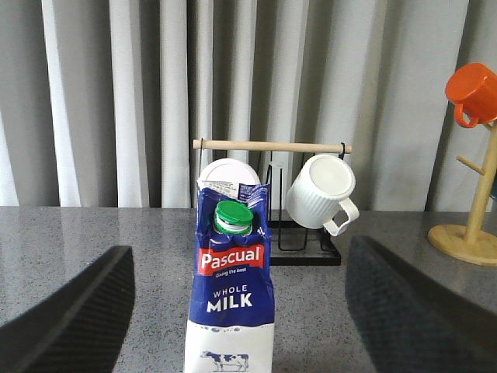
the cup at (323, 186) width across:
98 mm
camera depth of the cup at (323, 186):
531 mm
